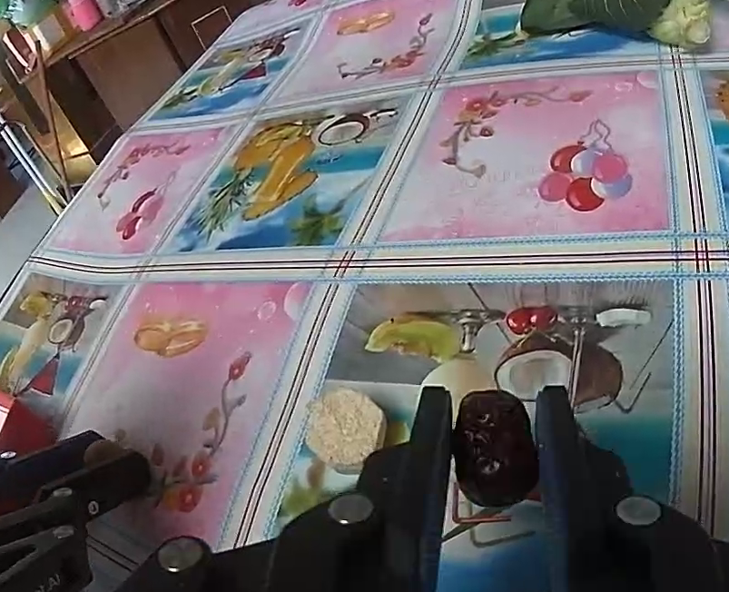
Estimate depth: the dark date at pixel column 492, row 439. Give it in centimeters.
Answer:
11.1 cm
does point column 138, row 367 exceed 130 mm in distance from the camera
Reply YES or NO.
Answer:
YES
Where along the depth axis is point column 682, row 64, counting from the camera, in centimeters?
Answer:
24.5 cm
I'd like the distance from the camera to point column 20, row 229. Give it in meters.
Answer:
2.795 m
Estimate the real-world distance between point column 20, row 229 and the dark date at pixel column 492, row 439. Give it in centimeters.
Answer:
340.5 cm
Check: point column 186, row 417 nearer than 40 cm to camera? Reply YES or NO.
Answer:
YES
